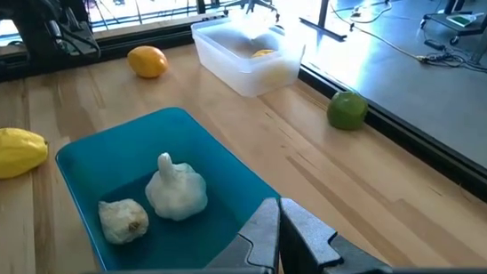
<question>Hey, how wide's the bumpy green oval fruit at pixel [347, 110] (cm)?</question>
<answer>4.8 centimeters.</answer>
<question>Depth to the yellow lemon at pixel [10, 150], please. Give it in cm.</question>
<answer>30.1 centimeters.</answer>
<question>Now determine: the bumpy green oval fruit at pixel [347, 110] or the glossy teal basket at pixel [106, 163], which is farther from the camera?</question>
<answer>The bumpy green oval fruit.</answer>
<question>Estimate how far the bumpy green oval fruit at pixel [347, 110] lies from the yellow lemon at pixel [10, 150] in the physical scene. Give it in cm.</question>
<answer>38.9 centimeters.</answer>
